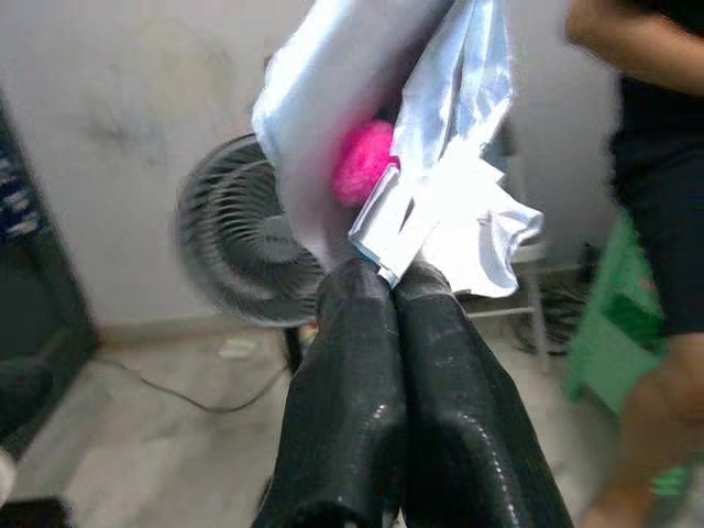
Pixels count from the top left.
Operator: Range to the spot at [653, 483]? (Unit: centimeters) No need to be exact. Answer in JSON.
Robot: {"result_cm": 82}
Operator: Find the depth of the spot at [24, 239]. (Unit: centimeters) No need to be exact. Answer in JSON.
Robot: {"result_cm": 114}
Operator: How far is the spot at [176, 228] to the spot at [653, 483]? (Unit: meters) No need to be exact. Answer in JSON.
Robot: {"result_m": 0.93}
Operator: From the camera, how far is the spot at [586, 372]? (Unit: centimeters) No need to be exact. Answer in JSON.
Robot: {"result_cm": 108}
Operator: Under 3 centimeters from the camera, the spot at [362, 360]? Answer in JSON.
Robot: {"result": false}
